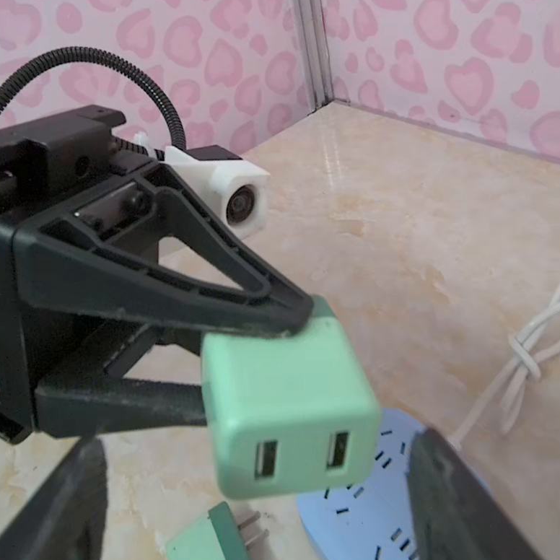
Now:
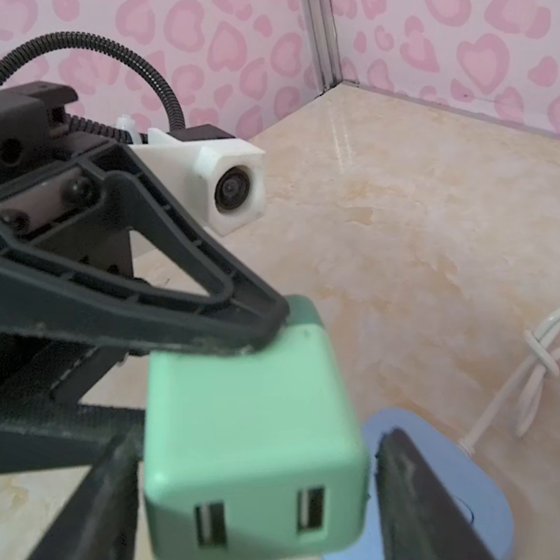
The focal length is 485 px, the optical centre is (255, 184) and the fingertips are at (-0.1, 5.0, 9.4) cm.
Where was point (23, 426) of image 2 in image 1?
[87, 395]
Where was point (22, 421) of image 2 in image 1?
[86, 391]
